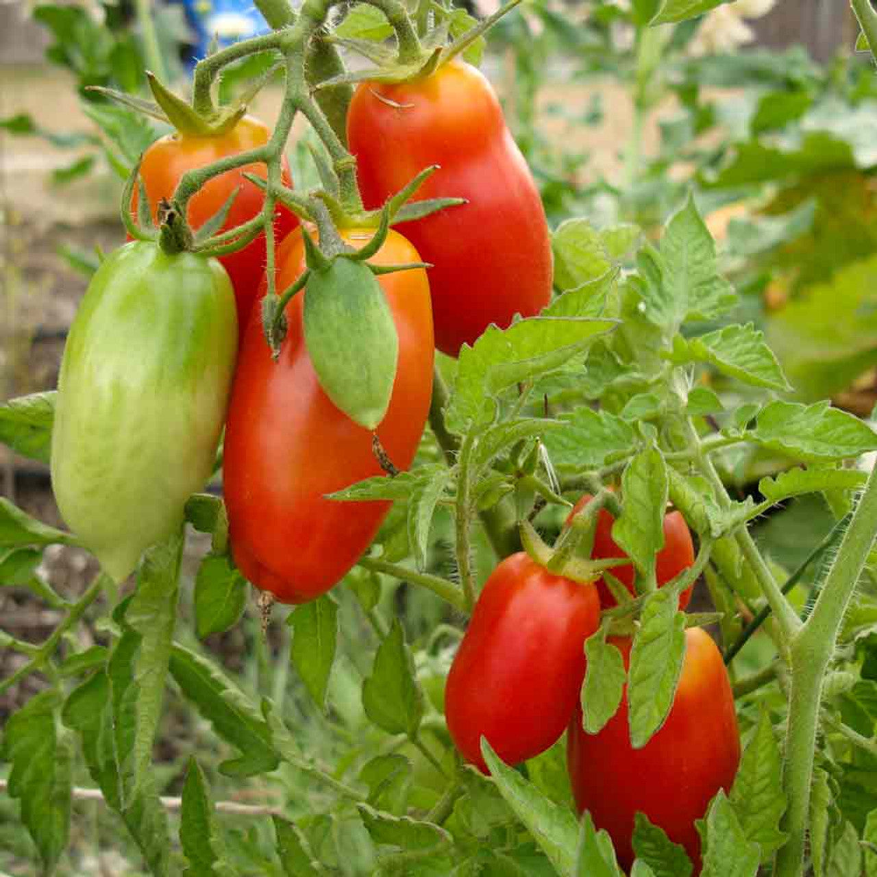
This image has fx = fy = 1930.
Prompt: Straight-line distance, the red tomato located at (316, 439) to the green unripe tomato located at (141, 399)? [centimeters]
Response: 3.8 cm

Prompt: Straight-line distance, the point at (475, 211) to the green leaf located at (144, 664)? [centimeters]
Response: 13.0 cm

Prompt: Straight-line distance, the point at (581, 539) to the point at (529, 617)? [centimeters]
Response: 2.2 cm

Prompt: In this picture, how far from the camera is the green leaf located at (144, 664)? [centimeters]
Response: 44.4 cm

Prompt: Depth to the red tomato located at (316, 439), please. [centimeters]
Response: 41.8 cm

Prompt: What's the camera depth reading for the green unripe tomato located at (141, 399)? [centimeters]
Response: 41.1 cm

